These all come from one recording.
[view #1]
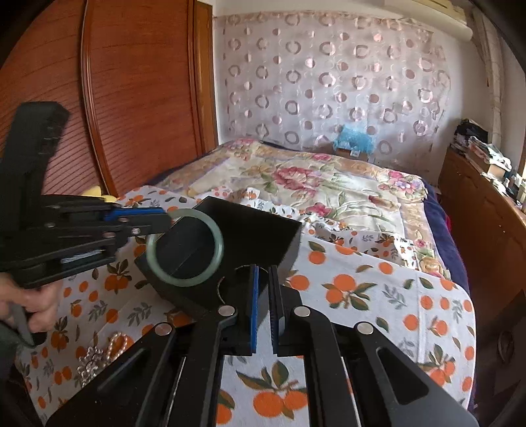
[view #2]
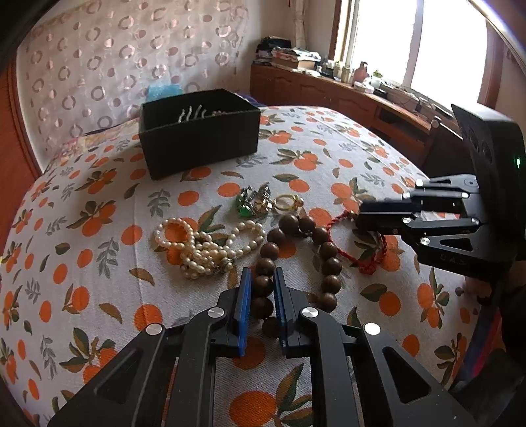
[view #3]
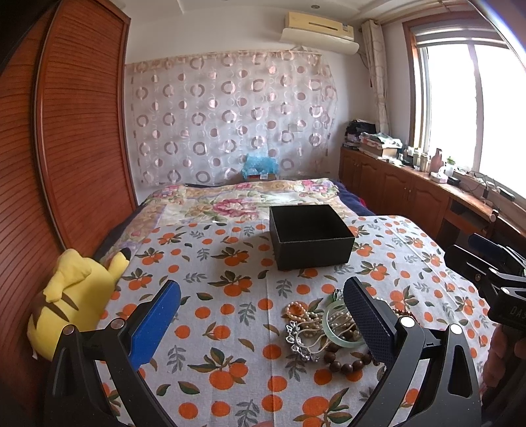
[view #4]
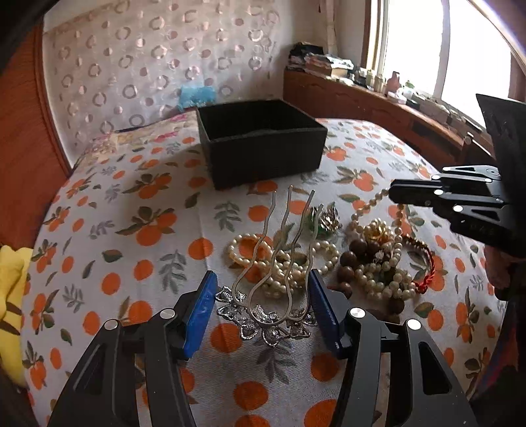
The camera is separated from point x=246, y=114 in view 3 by 1901 millimetres.
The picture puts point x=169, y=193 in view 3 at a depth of 1336 millimetres.
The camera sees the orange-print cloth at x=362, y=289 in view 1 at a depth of 202 millimetres.
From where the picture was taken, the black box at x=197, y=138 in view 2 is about 181 millimetres away.
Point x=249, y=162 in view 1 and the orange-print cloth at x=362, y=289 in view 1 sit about 1110 millimetres from each other.
